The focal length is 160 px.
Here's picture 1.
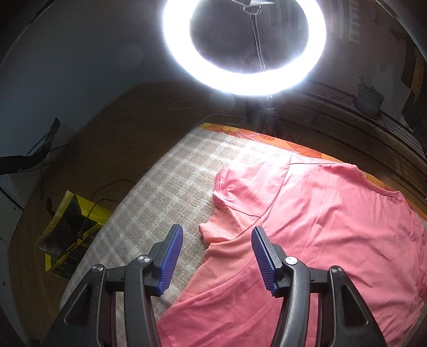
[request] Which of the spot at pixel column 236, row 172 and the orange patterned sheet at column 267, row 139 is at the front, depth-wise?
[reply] spot at pixel column 236, row 172
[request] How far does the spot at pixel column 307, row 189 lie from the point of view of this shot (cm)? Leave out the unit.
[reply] 20.6
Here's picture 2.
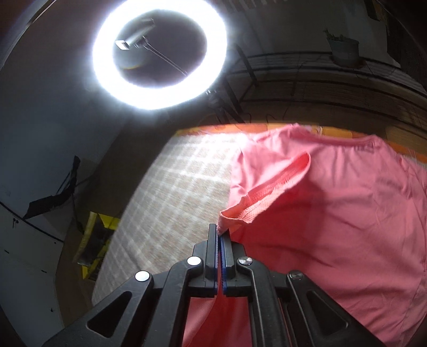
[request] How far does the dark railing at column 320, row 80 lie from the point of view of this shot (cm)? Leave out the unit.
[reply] 67.9
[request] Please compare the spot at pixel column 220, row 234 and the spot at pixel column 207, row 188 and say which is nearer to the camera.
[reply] spot at pixel column 220, row 234
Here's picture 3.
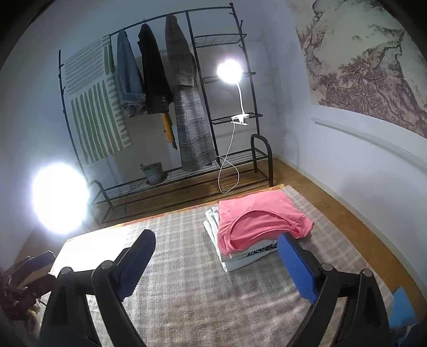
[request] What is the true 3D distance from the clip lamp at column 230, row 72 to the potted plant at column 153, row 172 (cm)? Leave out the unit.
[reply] 82.1
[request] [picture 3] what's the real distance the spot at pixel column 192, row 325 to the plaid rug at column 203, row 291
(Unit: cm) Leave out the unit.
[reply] 9.6
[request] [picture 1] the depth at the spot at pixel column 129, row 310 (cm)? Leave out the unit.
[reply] 4.2
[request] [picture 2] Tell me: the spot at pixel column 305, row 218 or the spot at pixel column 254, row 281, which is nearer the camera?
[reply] spot at pixel column 254, row 281
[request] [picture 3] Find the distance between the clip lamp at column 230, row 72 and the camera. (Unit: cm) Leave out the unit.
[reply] 71.5
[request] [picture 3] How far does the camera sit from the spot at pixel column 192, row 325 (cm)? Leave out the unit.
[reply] 27.4
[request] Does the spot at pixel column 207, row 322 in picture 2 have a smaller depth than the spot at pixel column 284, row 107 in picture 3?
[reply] Yes.
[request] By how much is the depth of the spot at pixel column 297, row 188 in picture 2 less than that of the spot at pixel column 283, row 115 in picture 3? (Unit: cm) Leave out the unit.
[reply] 101.9
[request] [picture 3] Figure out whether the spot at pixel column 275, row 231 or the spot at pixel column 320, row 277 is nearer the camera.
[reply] spot at pixel column 320, row 277
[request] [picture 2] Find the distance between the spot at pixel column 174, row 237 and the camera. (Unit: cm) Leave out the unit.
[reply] 27.5
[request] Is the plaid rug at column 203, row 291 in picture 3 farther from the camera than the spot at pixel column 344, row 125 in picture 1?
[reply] No.
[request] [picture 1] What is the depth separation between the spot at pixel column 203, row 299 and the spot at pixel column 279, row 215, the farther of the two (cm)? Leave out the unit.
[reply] 3.9
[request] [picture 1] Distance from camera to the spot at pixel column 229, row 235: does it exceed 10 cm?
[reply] Yes.
